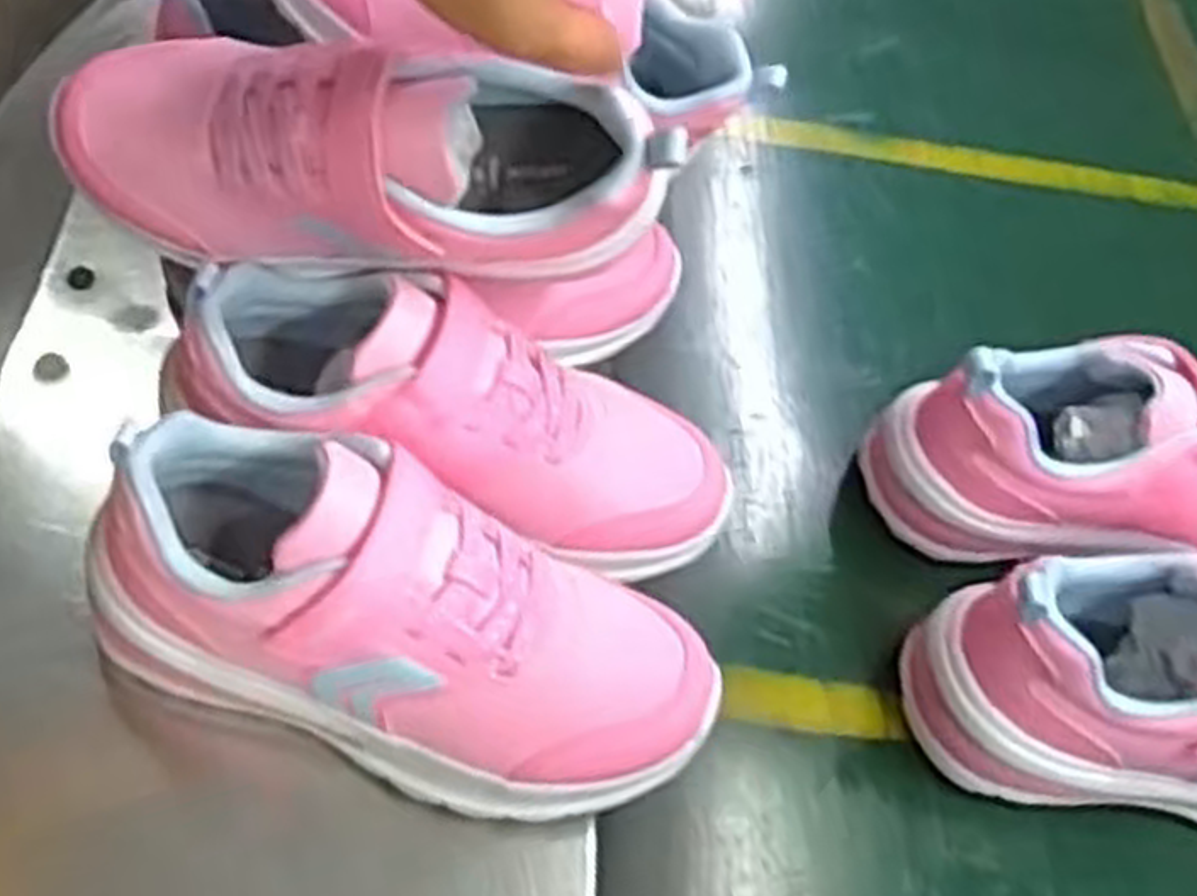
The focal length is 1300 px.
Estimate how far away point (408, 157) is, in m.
0.455
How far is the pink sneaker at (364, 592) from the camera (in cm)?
45.8
